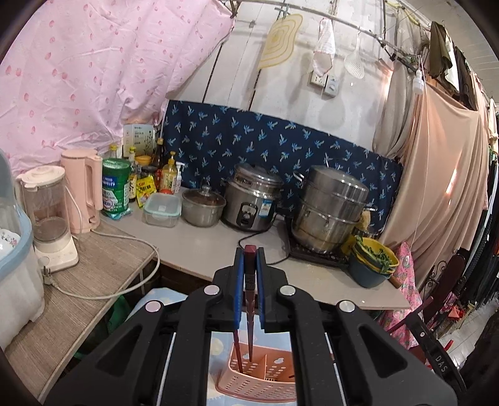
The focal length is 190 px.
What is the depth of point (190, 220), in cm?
76.0
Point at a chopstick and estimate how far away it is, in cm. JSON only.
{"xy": [250, 281], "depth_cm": 11.8}
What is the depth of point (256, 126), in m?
0.94
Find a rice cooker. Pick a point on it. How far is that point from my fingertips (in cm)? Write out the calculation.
Where the fingertips would meet: at (249, 252), depth ≈ 13.1 cm
Rice cooker: at (253, 200), depth ≈ 76.9 cm
Forward = object depth − fingertip depth = 76.9 − 13.1 = 63.8 cm
Right of the fingertips ≈ 1.3 cm
Down from the fingertips ≈ -4.3 cm
Total distance = √(forward² + right² + down²) = √(63.8² + 1.3² + (-4.3)²) = 64.0 cm
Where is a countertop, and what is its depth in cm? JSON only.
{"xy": [200, 247], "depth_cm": 64.1}
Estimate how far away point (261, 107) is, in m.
1.01
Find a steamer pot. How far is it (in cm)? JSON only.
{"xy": [331, 212], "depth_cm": 66.5}
